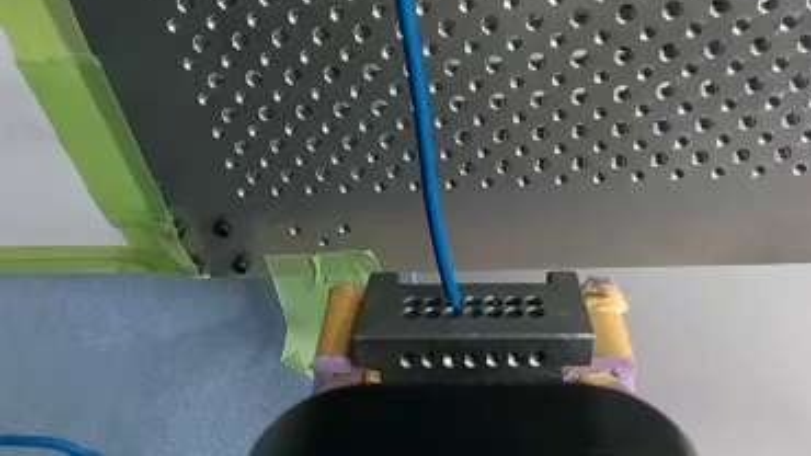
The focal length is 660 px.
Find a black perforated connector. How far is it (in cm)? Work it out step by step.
Location: (516, 349)
Endpoints: (353, 327), (590, 327)
Size in pixels = 590 - 353 = 237 px
Physical size ~ 3.9 cm
Distance from the camera = focal length * physical size / size in pixels = 660 * 3.9 / 237 = 10.9 cm
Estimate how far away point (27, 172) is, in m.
0.38
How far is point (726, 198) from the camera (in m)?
0.35
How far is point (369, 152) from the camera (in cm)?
35.0
